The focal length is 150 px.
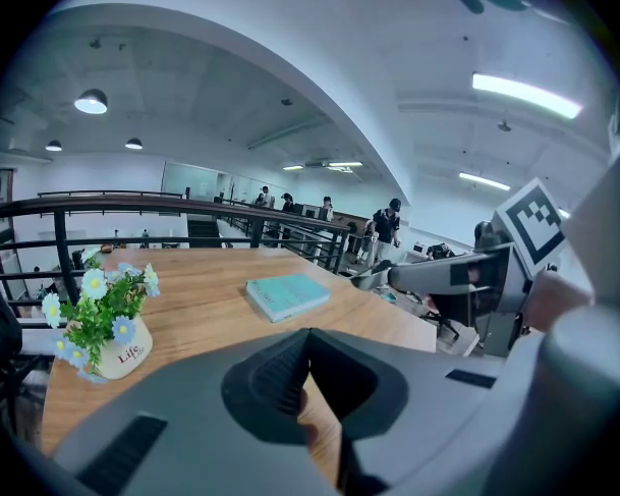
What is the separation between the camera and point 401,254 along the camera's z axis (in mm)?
4174

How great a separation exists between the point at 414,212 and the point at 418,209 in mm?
151

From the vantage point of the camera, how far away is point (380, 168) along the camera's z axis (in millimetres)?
2398

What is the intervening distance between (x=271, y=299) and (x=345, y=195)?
215.14 inches

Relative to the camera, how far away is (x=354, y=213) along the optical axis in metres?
5.099

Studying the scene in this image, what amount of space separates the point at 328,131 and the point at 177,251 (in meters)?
4.485

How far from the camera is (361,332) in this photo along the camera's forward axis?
39.6 centimetres

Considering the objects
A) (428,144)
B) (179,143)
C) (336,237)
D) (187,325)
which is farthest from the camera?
(179,143)

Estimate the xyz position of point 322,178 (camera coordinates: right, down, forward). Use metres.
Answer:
(0.483, -2.705, 5.689)

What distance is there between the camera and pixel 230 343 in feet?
0.854

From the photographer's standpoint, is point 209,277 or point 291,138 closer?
point 209,277

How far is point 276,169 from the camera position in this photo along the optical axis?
603.7cm

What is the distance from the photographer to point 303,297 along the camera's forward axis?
1.496 feet

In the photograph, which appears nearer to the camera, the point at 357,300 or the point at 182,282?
the point at 182,282

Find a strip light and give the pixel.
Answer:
(528, 95)

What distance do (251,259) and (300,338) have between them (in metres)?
0.721

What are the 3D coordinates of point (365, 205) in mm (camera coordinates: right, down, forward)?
(1868, -1432, 4879)

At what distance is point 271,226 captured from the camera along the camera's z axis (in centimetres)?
343.6
